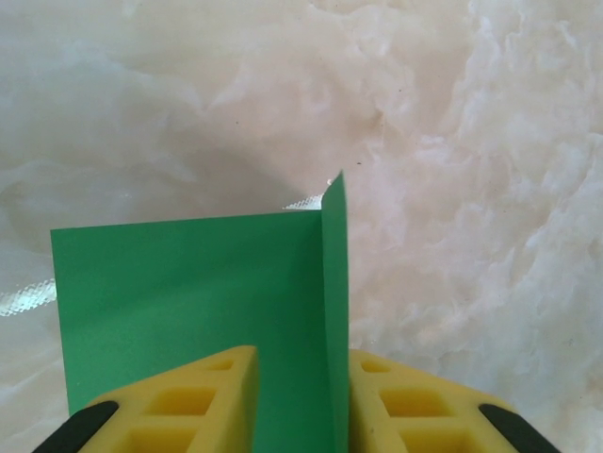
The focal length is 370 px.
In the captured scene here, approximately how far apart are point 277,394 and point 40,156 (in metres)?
0.117

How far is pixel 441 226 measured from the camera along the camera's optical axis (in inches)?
6.92

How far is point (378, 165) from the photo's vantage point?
16.2cm

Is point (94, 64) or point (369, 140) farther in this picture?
point (369, 140)

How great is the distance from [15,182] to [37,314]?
0.041 metres

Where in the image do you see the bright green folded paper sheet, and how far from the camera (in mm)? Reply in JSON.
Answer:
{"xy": [188, 283], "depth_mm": 131}

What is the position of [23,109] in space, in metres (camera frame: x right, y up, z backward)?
(-0.083, 0.037, -0.112)

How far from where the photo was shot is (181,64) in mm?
129

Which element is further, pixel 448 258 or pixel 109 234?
pixel 448 258

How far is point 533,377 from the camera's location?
0.668 feet

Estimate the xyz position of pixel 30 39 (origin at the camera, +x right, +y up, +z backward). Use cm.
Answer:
(-8.1, 5.8, -11.2)

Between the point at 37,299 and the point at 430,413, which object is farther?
the point at 37,299

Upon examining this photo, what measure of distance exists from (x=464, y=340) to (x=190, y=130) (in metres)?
0.160

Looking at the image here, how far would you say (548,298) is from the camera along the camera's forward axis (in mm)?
207

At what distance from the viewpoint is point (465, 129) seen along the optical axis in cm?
18.1

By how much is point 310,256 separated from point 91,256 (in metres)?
0.078

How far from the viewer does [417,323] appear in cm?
17.1

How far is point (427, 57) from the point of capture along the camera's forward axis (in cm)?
17.1
